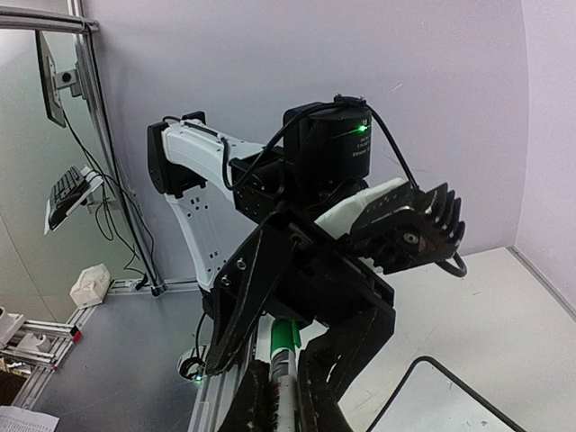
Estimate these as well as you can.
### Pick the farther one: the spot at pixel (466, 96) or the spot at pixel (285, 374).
The spot at pixel (466, 96)

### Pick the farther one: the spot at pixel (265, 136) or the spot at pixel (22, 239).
The spot at pixel (22, 239)

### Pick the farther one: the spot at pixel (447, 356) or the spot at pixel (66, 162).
The spot at pixel (66, 162)

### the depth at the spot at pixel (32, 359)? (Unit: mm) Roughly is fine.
Approximately 582 millimetres

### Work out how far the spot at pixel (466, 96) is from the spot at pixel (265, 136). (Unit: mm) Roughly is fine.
Approximately 479 millimetres

